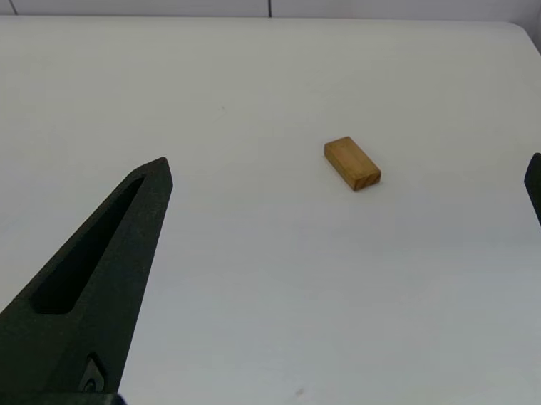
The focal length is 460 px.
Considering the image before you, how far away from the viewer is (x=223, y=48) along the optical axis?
24.92 inches

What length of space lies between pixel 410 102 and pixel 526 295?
0.264 m

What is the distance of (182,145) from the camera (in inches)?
19.17

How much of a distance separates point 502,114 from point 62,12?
63.0 centimetres

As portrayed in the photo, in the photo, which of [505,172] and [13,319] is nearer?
[13,319]

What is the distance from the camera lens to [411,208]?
0.403m

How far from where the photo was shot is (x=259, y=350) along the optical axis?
32.0cm

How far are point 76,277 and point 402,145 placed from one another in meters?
0.421

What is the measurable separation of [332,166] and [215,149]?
0.122m

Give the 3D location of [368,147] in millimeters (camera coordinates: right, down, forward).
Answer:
(101, -56, 466)

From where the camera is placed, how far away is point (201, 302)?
350 millimetres

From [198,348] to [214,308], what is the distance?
0.106 ft

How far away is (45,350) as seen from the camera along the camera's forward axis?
7.2 cm

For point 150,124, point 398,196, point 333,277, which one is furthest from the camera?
point 150,124

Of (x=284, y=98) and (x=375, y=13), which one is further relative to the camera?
(x=375, y=13)

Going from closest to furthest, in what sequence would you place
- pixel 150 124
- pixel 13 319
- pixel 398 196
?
pixel 13 319 < pixel 398 196 < pixel 150 124

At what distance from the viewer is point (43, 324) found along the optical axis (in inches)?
3.02

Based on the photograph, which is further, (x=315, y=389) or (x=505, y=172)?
(x=505, y=172)

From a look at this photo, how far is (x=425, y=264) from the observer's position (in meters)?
0.360

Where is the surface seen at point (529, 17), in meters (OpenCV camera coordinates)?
(0.370, -0.264, 0.619)

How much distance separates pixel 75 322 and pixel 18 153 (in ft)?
1.574

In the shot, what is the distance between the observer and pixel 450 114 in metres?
0.498

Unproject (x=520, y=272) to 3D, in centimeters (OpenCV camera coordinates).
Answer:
(19.6, 5.5, 34.7)
